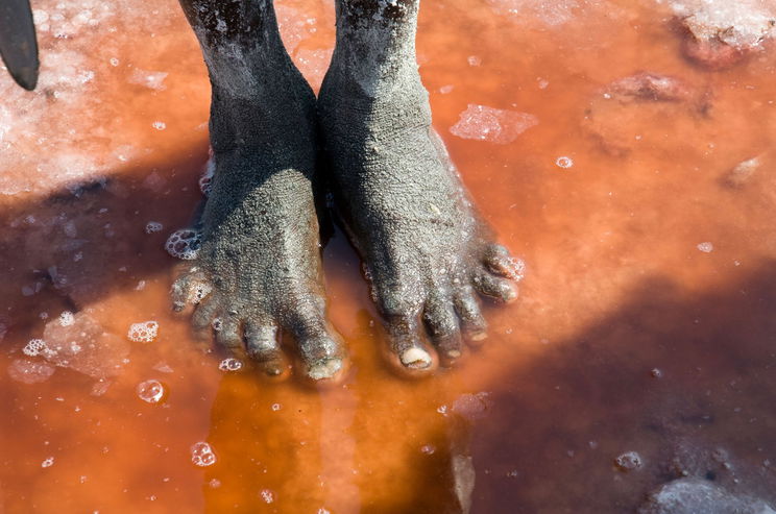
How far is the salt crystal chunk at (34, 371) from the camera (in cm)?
135.8
